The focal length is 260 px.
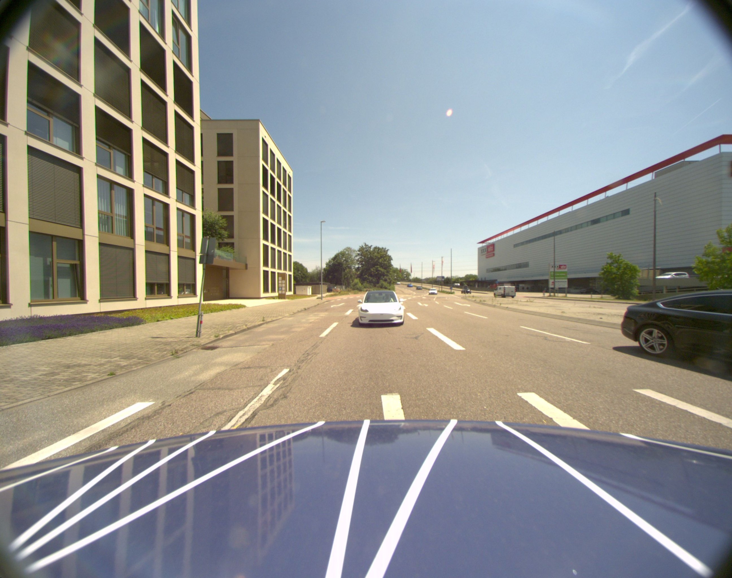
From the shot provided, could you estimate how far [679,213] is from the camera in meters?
55.7

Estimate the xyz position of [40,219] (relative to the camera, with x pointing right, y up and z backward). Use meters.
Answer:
(-14.06, 3.12, -11.04)

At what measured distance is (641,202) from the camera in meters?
63.7

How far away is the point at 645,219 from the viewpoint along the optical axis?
206ft

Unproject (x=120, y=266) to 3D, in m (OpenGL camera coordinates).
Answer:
(-14.00, 1.44, -14.57)

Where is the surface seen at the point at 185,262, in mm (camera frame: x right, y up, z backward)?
(-13911, 2256, -19688)

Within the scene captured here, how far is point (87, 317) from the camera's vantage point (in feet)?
42.0

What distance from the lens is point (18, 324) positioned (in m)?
9.52

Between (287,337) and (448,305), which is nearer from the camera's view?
(287,337)

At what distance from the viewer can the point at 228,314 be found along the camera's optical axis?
16403 mm

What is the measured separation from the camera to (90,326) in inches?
389

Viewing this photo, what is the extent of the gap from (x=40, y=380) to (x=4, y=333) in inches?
239

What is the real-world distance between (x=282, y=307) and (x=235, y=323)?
979 cm

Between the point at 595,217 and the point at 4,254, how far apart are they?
109 metres

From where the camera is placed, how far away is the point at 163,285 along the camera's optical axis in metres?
21.5

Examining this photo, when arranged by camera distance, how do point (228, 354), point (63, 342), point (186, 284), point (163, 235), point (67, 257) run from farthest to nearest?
point (163, 235) → point (186, 284) → point (67, 257) → point (63, 342) → point (228, 354)

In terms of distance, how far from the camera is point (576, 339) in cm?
769

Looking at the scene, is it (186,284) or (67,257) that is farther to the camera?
(186,284)

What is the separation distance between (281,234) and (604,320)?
3986cm

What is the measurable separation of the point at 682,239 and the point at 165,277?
90.2 meters

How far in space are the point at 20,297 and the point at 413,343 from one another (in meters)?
15.5

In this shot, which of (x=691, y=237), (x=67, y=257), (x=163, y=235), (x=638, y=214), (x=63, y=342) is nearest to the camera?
(x=63, y=342)

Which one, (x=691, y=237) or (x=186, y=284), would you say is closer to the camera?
(x=186, y=284)
